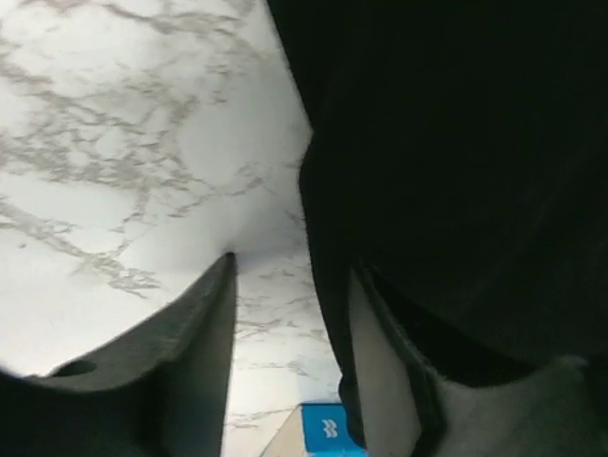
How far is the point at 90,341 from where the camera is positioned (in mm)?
176

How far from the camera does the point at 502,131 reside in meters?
0.120

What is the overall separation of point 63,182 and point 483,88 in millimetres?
97

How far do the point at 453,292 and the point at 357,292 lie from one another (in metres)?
0.055

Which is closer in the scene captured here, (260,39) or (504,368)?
(504,368)

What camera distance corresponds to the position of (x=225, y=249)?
14.5cm

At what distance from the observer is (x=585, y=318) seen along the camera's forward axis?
19.0 centimetres

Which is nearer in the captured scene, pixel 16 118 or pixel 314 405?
pixel 16 118

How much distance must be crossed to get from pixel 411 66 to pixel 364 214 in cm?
4.4

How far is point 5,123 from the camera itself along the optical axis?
0.103m

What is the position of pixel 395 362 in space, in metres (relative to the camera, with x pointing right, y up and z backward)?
(0.014, -0.020, -0.079)

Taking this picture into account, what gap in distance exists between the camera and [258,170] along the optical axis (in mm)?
123

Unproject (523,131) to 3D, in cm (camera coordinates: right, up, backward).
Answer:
(5.2, 2.3, -12.1)

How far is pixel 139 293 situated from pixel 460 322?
108 millimetres

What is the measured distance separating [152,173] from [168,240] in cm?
2.6

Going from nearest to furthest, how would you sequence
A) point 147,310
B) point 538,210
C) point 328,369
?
point 538,210 < point 147,310 < point 328,369

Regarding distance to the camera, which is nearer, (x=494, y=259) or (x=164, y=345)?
(x=164, y=345)

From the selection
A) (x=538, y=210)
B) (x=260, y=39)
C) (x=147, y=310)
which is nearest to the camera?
(x=260, y=39)

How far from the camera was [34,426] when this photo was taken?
0.042 m

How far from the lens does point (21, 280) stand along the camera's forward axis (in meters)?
0.145

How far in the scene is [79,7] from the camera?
0.282 ft

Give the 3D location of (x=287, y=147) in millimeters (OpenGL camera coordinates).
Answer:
(-4, 19, -118)

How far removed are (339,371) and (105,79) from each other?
16.2cm
